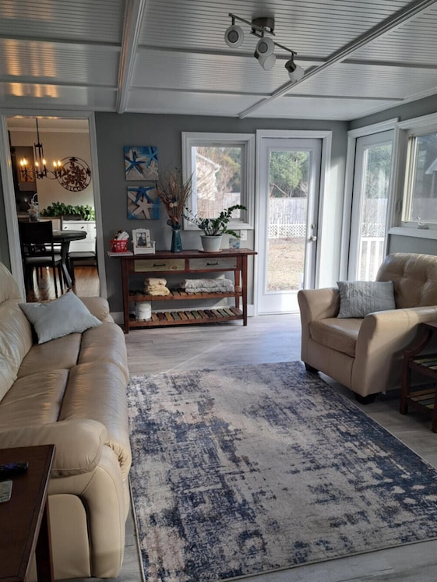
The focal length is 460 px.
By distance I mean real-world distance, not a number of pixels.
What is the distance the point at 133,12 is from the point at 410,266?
264 centimetres

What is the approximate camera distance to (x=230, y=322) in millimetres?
5303

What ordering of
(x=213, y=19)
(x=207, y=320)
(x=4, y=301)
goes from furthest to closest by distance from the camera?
1. (x=207, y=320)
2. (x=4, y=301)
3. (x=213, y=19)

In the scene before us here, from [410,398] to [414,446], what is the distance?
0.42m

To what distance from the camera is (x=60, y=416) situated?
2.06 meters

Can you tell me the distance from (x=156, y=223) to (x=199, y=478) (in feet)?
11.0

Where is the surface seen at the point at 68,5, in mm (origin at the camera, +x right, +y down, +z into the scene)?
(-681, -1301, 2141)

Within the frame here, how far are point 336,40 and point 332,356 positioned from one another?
2.06 m

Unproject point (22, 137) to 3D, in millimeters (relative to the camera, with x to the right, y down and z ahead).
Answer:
(-3842, -3011, 9171)

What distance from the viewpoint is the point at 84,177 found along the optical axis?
31.1 feet

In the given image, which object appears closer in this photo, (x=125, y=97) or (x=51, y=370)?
(x=51, y=370)

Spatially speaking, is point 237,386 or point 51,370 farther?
point 237,386

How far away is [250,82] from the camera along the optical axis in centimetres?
360

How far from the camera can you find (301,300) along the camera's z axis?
373 centimetres

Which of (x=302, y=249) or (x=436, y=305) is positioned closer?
(x=436, y=305)

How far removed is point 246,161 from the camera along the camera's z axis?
5.31m

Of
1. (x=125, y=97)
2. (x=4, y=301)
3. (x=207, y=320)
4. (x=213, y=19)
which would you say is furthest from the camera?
(x=207, y=320)

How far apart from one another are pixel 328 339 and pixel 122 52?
2346 mm

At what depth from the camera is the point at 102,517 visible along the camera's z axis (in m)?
1.61

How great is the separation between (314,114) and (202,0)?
3176 mm

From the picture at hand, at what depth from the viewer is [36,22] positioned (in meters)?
2.34

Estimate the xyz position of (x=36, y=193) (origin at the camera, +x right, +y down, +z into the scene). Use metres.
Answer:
(-3.67, -1.96, 9.37)

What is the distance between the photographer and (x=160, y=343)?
455cm
